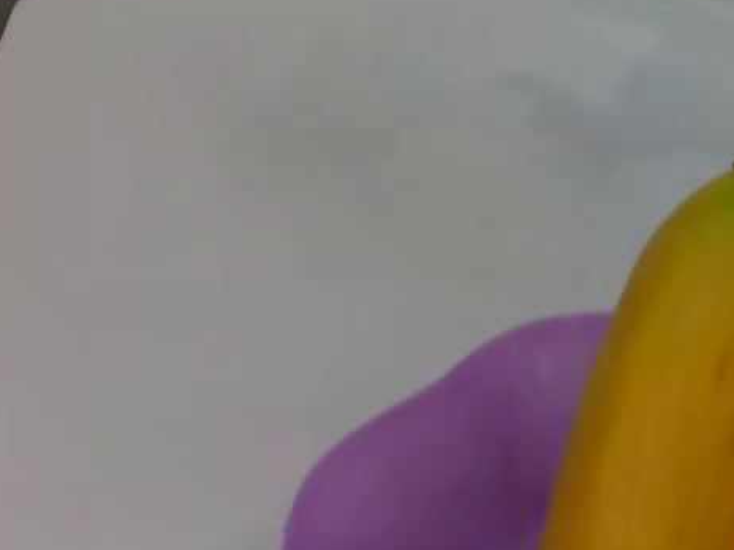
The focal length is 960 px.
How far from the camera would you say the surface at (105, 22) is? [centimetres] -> 46.6cm, roughly.
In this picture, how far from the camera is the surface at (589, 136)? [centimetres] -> Around 37.0cm.
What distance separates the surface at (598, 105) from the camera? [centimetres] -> 37.9cm.
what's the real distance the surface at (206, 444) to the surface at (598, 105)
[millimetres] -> I get 199mm.
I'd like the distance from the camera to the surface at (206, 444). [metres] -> 0.319m, roughly.
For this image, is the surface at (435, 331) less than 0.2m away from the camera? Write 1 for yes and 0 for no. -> 0
